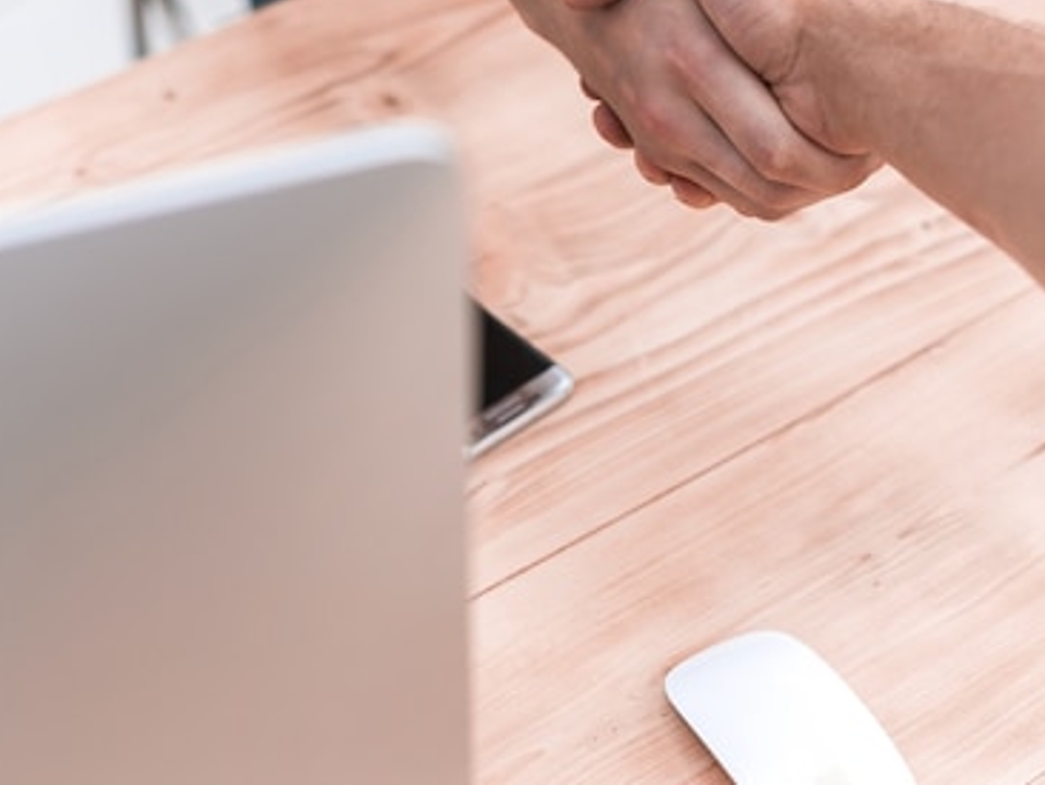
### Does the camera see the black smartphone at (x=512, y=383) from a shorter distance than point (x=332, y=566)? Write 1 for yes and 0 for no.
0

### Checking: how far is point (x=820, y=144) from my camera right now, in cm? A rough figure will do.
160 centimeters

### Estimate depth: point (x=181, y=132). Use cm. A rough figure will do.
173 centimeters

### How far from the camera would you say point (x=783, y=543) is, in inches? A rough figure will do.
59 inches

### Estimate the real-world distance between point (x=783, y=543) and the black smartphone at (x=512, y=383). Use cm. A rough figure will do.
17 centimeters

